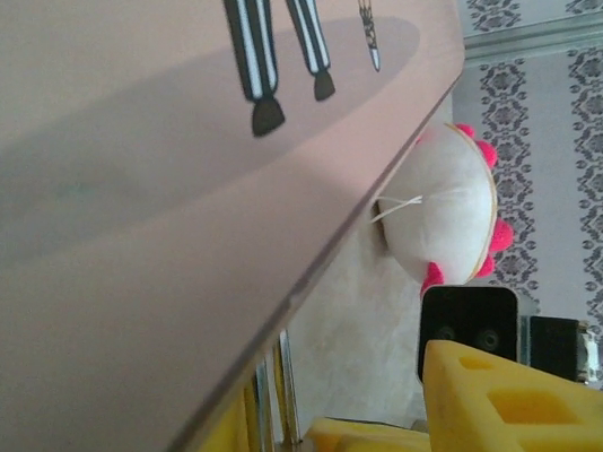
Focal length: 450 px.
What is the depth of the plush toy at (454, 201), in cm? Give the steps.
Actual size: about 7.9 cm
Opposite edges: (382, 223), (495, 190)
Size in pixels = sqrt((495 - 382)^2 + (223 - 190)^2) = 118 px
Depth = focal length * actual size / size in pixels = 450 * 7.9 / 118 = 30.1 cm
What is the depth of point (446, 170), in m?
0.287
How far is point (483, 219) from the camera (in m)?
0.294
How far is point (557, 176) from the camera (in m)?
0.670
